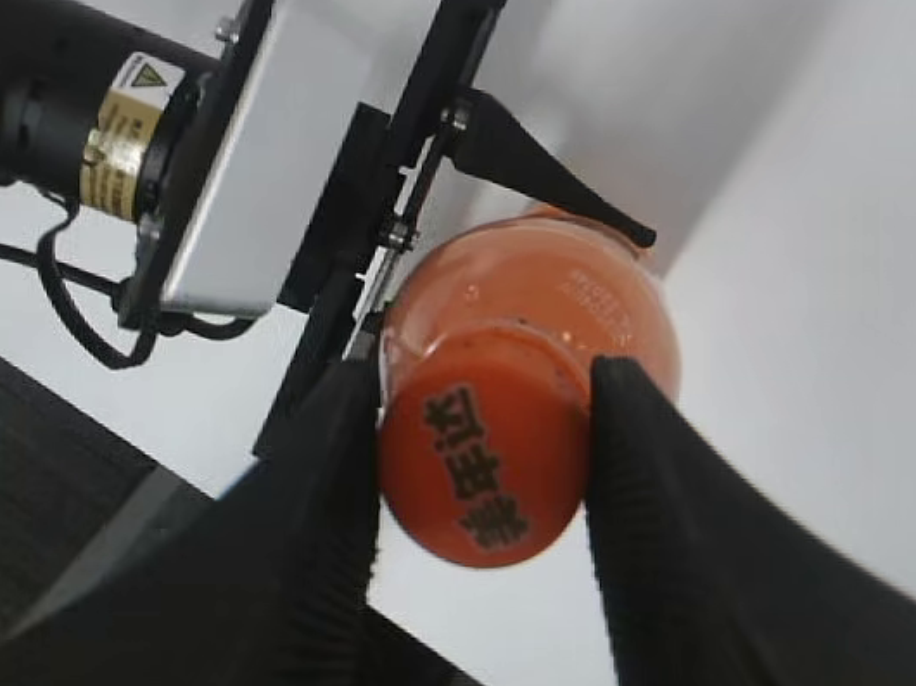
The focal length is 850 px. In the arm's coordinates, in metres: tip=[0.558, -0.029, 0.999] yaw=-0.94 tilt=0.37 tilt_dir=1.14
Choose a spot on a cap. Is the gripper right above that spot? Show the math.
Cap: pixel (484, 462)
Going straight down, the gripper lands at: (488, 425)
Gap right in the image ≈ 0.002 m
Gap up in the image ≈ -0.001 m
Image right, in the arm's axes = (cos(yaw), sin(yaw)) = (cos(-0.94), sin(-0.94)) = (0.590, -0.808)
Image up, in the arm's axes = (-sin(yaw), cos(yaw)) = (0.808, 0.590)
Move = gap right × image right + gap up × image up = 0.002 × (0.590, -0.808) + (-0.001) × (0.808, 0.590) = (0.000, -0.002) m
Goal = tip + move = (0.558, -0.029) + (0.000, -0.002) = (0.558, -0.031) m
Distance to move = √(0.000² + (-0.002)²) = 0.002 m
Lined up (within 0.02 m)? 0.002 < 0.02, so yes
